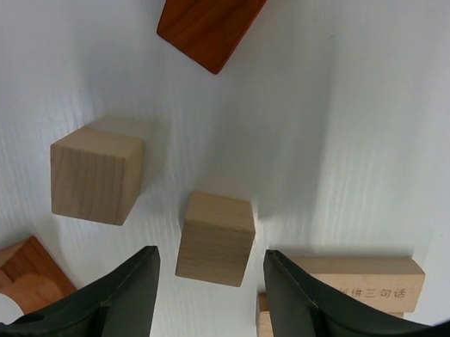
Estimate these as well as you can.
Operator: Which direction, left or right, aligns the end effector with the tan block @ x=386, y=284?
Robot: right
